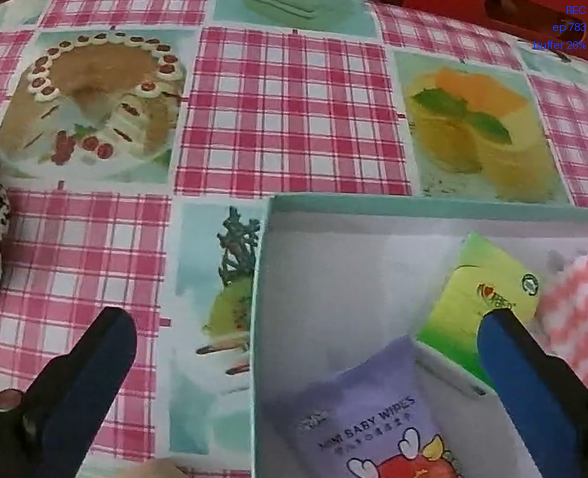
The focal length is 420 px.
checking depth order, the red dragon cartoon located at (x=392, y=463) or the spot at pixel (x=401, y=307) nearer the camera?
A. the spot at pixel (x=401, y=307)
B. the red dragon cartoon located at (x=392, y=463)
B
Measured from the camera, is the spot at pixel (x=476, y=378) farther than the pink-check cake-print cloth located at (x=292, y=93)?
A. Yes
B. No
B
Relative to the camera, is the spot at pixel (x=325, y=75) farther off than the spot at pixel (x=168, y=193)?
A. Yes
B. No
A
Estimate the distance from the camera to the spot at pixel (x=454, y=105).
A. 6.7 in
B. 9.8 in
B
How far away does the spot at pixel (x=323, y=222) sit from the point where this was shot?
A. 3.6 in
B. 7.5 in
B
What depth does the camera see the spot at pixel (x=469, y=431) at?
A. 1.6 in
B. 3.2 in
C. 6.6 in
C
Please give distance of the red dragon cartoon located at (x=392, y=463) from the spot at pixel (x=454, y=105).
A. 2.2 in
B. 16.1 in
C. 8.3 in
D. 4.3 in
C
